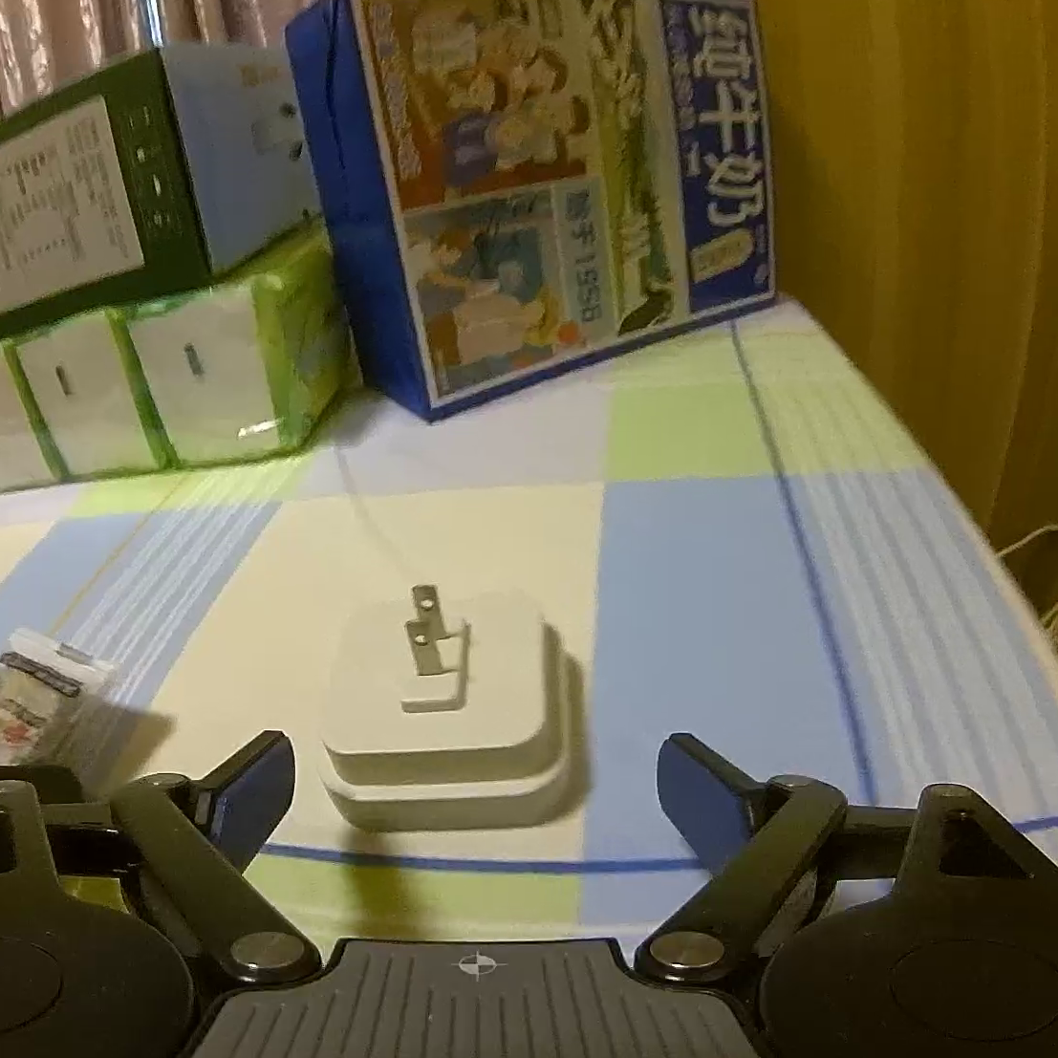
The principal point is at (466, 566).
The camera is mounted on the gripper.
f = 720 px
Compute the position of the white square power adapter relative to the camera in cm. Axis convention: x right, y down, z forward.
-0.6, 3.5, 16.9

